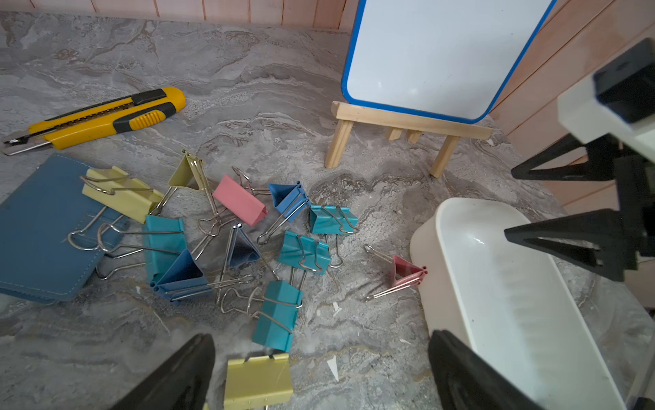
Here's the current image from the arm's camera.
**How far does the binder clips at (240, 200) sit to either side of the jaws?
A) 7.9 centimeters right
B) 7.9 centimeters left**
B

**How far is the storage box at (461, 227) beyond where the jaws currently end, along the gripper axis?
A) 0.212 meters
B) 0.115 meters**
A

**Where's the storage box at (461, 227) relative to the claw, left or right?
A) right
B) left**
A

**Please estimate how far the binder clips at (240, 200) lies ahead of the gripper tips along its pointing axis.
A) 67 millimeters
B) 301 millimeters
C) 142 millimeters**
C

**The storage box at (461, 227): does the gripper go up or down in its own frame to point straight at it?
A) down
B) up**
A

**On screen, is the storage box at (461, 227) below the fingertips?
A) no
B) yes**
A

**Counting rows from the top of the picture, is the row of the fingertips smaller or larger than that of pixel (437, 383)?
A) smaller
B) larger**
A

